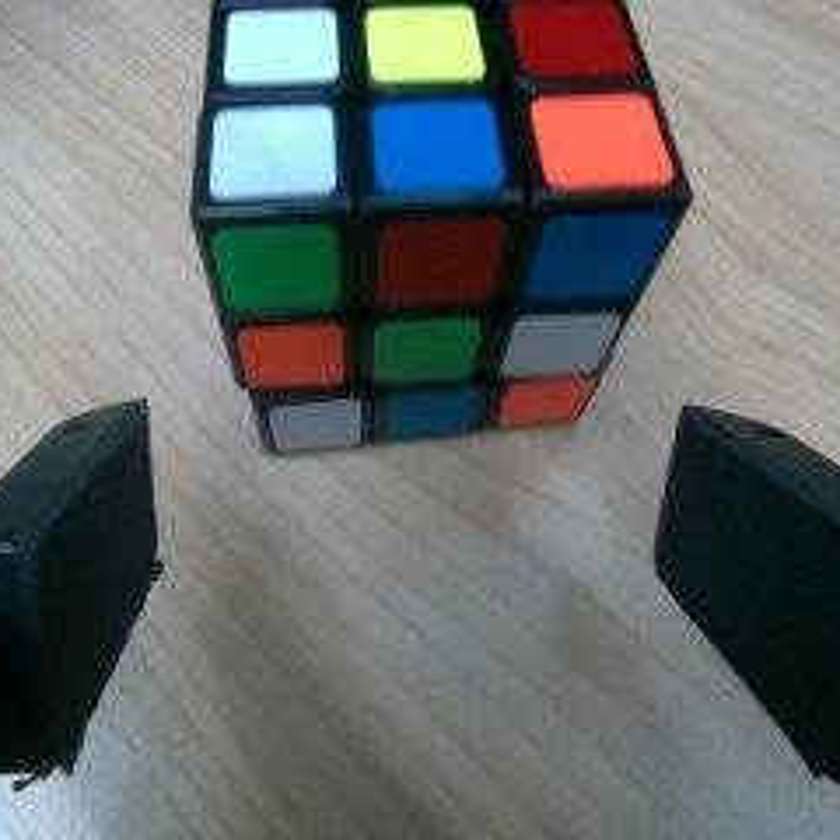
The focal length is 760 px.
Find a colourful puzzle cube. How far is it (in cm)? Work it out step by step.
Position in the image: (442, 183)
Endpoints: (194, 225), (677, 225)
Size in pixels = 677 - 194 = 483 px
Actual size: about 5.4 cm
Depth = focal length * actual size / size in pixels = 760 * 5.4 / 483 = 8.5 cm
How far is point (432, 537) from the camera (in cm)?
12.4
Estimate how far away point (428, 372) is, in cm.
11.2
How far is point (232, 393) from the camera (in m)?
0.138
